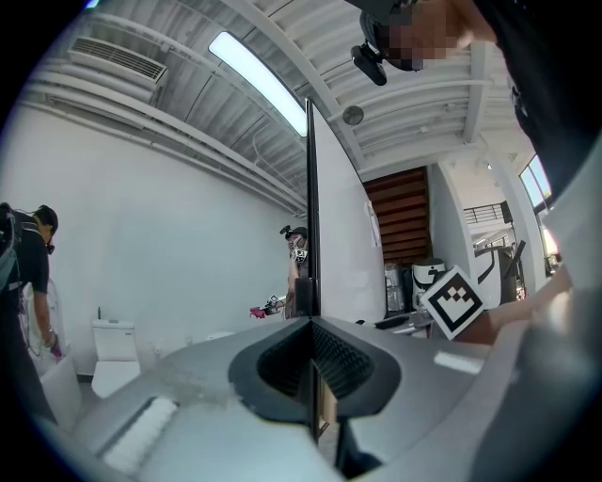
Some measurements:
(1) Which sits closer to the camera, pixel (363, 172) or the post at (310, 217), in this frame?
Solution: post at (310, 217)
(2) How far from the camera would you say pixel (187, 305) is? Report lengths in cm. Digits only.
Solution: 121
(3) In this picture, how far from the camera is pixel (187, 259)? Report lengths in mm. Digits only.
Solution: 1335
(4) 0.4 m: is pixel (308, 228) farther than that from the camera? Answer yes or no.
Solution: no
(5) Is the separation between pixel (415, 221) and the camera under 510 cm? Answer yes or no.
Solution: yes
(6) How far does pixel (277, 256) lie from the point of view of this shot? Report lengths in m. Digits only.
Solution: 2.55
